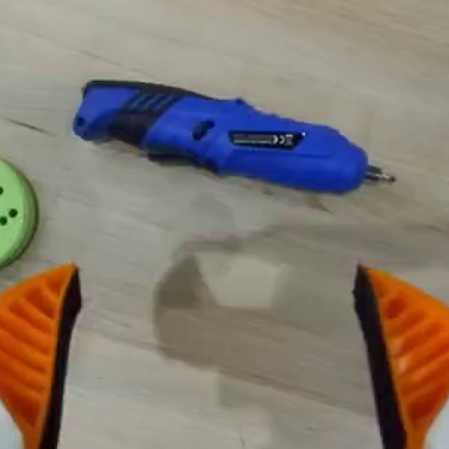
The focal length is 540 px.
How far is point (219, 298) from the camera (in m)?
0.402
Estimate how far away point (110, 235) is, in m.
0.403
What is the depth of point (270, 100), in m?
0.402
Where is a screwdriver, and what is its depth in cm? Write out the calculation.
Position in the image: (225, 138)
Endpoints: (80, 106), (369, 164)
Size in the image = √((369 − 80)² + (164 − 106)²) = 295 px
Real size ≈ 20.2 cm
Distance from the camera = focal length × real size / size in the image = 540 × 20.2 / 295 = 37.0 cm
